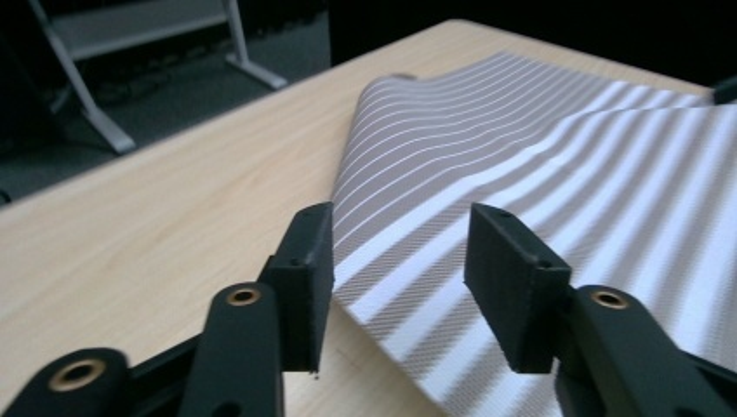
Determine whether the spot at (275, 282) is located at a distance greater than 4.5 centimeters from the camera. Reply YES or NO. YES.
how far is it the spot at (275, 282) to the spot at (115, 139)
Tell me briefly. 178.5 centimeters or so.
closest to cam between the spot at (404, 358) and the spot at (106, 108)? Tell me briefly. the spot at (404, 358)
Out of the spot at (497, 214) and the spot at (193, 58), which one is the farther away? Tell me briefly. The spot at (193, 58) is the farther one.
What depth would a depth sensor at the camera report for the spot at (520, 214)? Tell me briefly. 28.9 centimeters from the camera.
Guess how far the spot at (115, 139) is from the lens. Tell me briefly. The depth is 151.7 centimeters.
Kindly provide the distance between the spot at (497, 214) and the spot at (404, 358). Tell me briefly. The distance is about 12.8 centimeters.
